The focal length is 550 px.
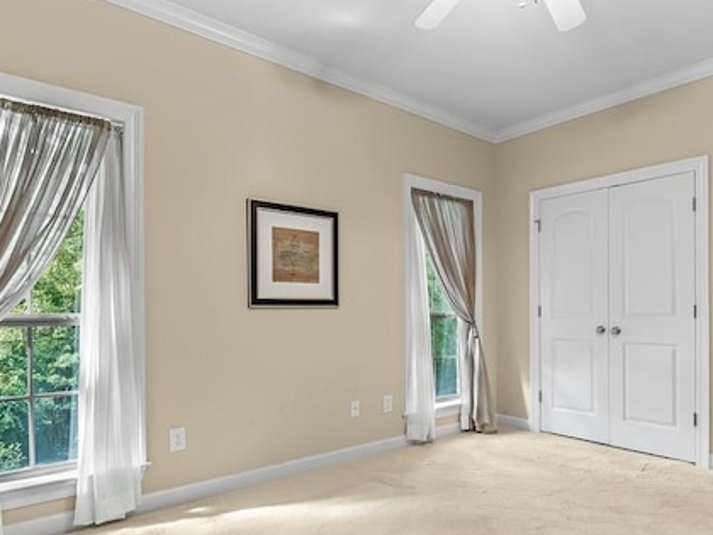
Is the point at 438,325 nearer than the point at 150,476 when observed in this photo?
No

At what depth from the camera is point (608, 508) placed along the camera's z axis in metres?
2.85

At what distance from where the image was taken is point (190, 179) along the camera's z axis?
3.13 m

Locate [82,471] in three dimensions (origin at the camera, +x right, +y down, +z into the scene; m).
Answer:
(-1.30, 0.97, 2.73)

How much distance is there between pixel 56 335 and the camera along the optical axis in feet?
9.13

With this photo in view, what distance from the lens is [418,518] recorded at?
9.05 feet

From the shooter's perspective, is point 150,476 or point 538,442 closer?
point 150,476

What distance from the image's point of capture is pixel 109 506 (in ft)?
8.99

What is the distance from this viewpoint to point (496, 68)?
3.70m

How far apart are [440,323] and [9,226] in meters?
3.14

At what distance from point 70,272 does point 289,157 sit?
1442 mm

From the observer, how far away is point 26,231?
2606 mm

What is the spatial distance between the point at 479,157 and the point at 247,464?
10.6 ft

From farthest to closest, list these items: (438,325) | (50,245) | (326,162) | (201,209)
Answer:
1. (438,325)
2. (326,162)
3. (201,209)
4. (50,245)

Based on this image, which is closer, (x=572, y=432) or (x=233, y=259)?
(x=233, y=259)

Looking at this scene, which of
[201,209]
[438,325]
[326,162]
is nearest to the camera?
[201,209]

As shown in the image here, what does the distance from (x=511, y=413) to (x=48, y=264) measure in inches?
150

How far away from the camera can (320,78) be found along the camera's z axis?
374 centimetres

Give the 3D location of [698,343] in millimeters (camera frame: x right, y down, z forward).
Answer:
(2315, 515, 3566)

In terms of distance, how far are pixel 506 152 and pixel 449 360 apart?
6.49 feet

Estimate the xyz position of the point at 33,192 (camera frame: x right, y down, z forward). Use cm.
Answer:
(-147, -34, 261)

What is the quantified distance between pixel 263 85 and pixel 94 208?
4.19 feet

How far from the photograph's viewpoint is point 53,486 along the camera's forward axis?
267 cm
